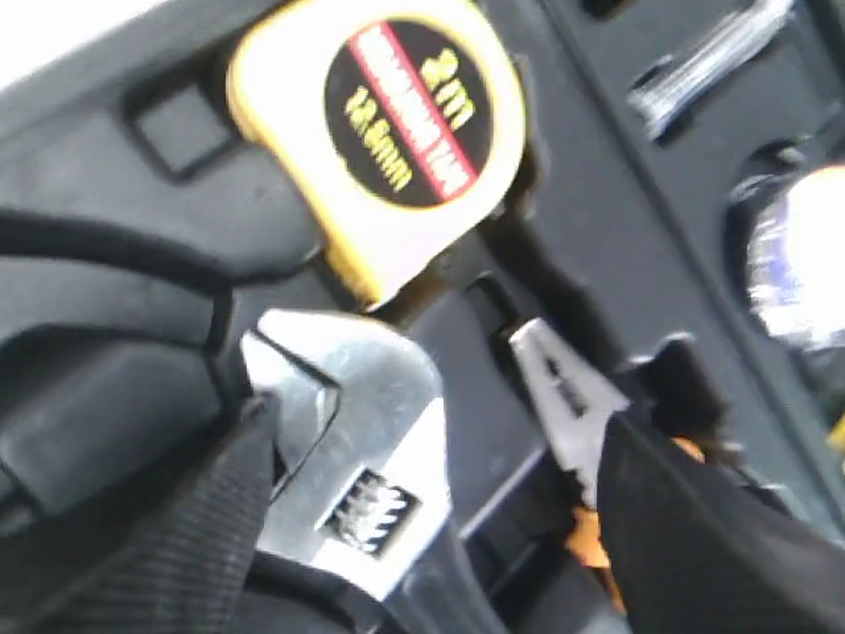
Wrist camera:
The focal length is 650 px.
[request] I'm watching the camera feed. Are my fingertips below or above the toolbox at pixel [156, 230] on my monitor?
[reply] below
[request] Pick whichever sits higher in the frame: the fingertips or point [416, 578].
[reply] the fingertips
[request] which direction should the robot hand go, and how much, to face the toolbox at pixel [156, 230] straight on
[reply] 52mm left and 40mm up
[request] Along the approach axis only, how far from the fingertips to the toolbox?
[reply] 22mm
